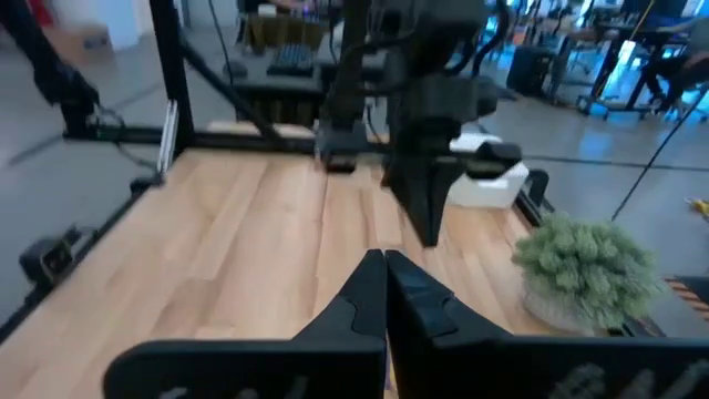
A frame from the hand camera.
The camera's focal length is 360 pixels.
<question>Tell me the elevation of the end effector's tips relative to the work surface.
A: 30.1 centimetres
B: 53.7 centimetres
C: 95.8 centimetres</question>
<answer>A</answer>
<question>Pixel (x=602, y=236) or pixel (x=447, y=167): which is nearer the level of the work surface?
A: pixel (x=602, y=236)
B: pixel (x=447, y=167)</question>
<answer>A</answer>
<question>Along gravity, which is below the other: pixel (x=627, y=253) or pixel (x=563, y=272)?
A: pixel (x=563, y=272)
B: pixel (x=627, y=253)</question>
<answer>A</answer>
